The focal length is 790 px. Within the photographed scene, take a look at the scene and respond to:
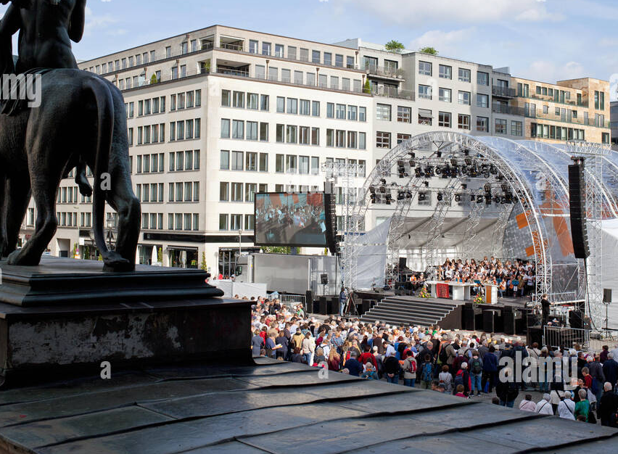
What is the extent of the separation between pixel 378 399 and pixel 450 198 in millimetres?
44436

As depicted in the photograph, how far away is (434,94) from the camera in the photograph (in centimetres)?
7635

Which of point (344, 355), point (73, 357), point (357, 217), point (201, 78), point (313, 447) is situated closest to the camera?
point (313, 447)

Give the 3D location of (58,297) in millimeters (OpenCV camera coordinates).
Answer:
(-1575, 444, 4988)

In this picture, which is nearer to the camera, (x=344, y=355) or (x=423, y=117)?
(x=344, y=355)

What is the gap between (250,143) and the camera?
64.6 m

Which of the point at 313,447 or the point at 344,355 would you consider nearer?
the point at 313,447

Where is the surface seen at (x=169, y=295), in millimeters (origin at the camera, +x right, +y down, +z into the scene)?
(-976, 479, 5535)

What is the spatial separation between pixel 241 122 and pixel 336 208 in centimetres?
2447

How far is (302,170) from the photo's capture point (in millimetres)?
67587

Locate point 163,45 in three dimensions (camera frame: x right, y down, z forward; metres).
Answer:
(-13.18, -16.49, 71.42)

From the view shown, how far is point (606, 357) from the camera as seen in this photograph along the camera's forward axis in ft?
59.0

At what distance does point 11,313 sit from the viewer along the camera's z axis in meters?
4.74

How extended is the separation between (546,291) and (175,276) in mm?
28540

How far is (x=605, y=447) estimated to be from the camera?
3.87 meters

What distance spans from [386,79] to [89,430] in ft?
237

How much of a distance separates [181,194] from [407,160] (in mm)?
28231

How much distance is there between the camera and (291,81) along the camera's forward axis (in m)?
67.1

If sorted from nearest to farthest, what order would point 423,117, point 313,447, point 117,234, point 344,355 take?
point 313,447, point 117,234, point 344,355, point 423,117

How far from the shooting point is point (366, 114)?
70.9m

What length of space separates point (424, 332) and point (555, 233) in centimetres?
1300

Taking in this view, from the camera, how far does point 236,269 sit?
60.0m

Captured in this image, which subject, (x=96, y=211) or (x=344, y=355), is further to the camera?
(x=344, y=355)
